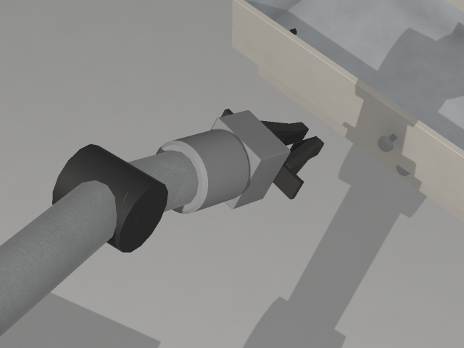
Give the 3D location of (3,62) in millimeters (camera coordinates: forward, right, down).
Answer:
(2448, -478, -233)

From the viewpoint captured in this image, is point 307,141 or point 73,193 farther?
point 307,141

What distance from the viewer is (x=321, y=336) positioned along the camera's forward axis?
2.056m

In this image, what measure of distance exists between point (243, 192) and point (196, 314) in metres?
1.189

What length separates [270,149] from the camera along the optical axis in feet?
3.002

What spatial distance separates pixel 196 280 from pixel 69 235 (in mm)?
1386

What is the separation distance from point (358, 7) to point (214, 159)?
1.348m

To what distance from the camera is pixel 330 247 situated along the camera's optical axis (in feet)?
7.122

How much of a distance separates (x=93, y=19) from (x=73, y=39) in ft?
0.228

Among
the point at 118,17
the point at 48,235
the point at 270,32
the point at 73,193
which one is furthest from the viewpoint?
the point at 118,17

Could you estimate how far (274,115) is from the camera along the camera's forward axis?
2.365 metres

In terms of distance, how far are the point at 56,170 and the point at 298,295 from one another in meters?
0.541

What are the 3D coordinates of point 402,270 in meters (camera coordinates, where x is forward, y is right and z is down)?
(2.141, 0.311, 0.177)

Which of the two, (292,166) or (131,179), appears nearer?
(131,179)

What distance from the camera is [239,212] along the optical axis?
7.279 feet

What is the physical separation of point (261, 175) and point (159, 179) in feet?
0.362

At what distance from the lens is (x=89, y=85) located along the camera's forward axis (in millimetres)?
2410

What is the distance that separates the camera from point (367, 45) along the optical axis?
2.108 m

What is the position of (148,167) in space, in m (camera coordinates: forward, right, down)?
(0.839, -0.059, -0.004)

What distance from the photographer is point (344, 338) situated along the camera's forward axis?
205.5 cm

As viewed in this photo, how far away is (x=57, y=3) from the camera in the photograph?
2555 mm

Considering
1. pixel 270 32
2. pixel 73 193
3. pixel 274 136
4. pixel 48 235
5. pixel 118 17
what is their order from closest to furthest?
pixel 48 235 < pixel 73 193 < pixel 274 136 < pixel 270 32 < pixel 118 17
